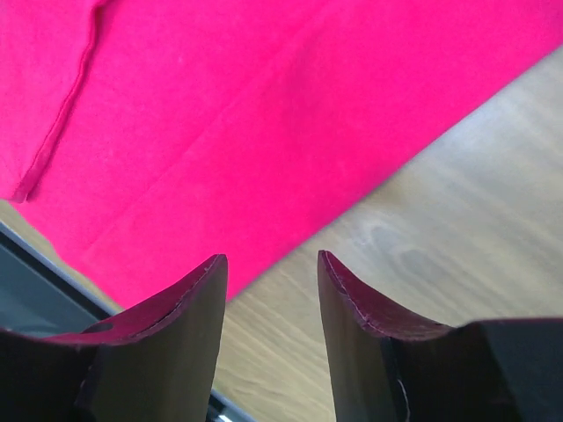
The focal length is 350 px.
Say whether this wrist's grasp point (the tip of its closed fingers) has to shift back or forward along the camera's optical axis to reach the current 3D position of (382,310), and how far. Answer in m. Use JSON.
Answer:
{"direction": "back", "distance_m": 0.067}

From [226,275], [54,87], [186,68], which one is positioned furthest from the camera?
[54,87]

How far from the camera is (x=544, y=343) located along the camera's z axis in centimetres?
3.2

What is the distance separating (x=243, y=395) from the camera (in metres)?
0.278

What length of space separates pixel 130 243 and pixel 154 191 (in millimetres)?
46

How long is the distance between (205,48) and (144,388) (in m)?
0.176

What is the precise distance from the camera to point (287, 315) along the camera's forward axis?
24.1 cm

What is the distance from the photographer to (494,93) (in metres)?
0.165

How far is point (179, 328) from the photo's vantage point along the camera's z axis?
83mm

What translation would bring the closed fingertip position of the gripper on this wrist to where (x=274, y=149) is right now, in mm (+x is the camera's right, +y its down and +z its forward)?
(0, -56, 50)

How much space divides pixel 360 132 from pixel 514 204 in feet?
0.295

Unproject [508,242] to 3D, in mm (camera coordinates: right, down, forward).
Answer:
(123, 16, 189)

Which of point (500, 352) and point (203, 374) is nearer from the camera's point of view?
point (500, 352)

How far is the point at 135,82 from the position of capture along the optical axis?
0.206 meters

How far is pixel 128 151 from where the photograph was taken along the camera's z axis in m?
0.223

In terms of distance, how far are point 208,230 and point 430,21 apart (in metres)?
0.168

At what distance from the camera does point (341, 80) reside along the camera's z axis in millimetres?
178

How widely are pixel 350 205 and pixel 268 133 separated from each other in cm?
6.2

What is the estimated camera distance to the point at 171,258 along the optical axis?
0.239 meters

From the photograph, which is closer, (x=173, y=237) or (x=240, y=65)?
(x=240, y=65)

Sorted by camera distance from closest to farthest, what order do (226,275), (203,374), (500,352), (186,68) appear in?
(500,352) → (203,374) → (226,275) → (186,68)

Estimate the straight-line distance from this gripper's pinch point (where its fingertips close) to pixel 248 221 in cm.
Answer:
7.2

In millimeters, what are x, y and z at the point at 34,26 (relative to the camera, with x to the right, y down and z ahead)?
(-149, -112, 206)

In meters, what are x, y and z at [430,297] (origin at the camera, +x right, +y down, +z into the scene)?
(0.090, 0.051, 0.211)

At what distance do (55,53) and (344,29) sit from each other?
0.173m

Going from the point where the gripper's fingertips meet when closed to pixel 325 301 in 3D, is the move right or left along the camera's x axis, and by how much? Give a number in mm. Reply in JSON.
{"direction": "right", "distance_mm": 21}

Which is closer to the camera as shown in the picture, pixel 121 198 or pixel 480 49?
pixel 480 49
